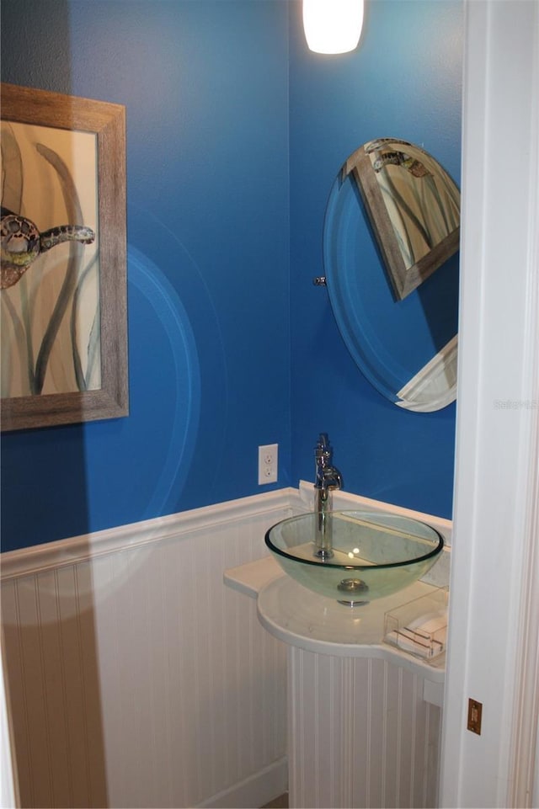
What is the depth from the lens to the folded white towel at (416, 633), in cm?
148.7
